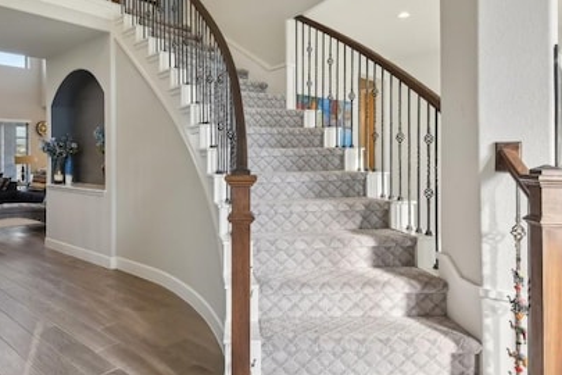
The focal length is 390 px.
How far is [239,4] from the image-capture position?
4.68m

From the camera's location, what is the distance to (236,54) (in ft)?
15.7

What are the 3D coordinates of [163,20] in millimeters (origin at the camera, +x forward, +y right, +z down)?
(3759, -1209, -1714)

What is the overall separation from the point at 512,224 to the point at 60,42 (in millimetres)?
4791

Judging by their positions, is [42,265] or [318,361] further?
[42,265]

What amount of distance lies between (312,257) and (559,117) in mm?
1521

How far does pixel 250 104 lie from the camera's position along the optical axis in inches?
154

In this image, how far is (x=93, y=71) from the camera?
433 cm

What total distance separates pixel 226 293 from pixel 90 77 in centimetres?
409

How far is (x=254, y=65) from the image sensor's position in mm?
4647

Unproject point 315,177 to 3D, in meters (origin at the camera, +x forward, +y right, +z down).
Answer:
(3.30, 0.26, -0.10)

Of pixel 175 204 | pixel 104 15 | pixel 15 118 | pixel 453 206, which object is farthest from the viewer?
pixel 15 118

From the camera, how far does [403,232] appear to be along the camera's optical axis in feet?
9.87

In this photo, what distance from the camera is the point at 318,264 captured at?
2748mm

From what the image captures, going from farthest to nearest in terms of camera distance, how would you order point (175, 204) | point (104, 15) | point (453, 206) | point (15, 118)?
point (15, 118) → point (104, 15) → point (175, 204) → point (453, 206)

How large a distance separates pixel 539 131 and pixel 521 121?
9 centimetres

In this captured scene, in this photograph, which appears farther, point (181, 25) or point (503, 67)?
point (181, 25)

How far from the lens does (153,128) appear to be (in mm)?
3621

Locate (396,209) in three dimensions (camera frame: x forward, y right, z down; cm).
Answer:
(314, 82, 14)

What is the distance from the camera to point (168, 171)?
11.3 feet

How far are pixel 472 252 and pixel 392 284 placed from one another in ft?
1.54

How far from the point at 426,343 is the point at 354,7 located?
314cm

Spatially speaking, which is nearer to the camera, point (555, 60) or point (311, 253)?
point (555, 60)
